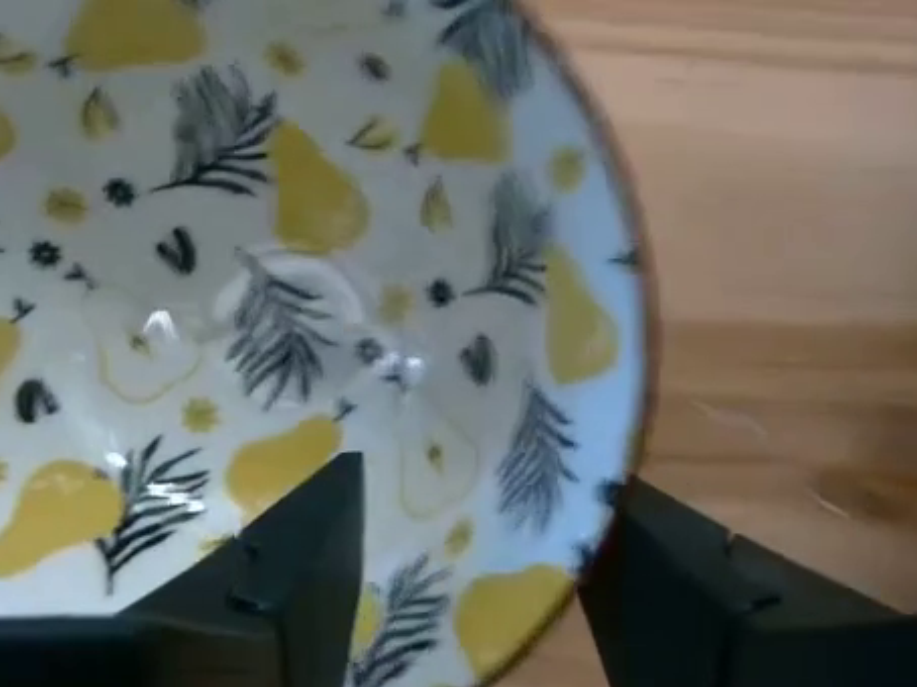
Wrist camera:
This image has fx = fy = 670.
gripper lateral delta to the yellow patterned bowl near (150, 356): 5.6 cm to the left
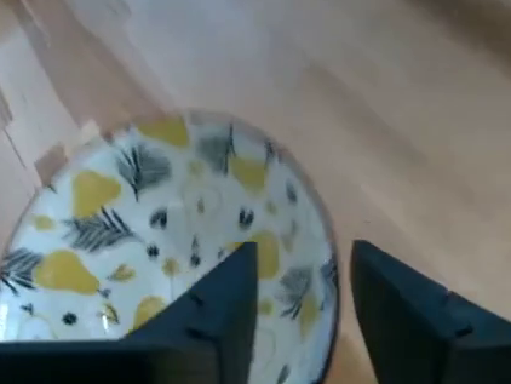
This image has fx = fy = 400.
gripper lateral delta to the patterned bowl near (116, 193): 7.2 cm to the left
